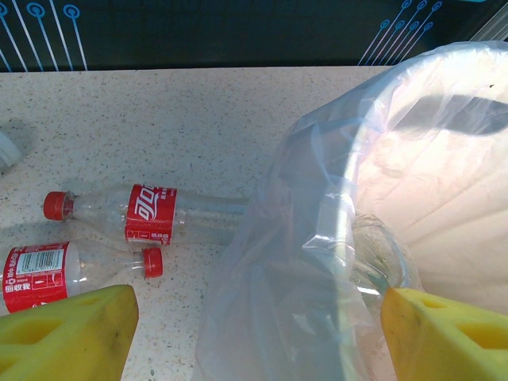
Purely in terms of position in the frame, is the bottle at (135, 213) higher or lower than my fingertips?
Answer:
higher
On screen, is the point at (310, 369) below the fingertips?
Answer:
yep
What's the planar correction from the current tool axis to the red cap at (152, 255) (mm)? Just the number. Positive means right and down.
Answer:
-106, 128
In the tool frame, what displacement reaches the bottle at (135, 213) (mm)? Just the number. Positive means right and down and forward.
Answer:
-123, 88, 193
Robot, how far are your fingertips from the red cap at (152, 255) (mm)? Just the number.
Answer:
243
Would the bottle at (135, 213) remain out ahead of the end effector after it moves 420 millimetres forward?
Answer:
nope
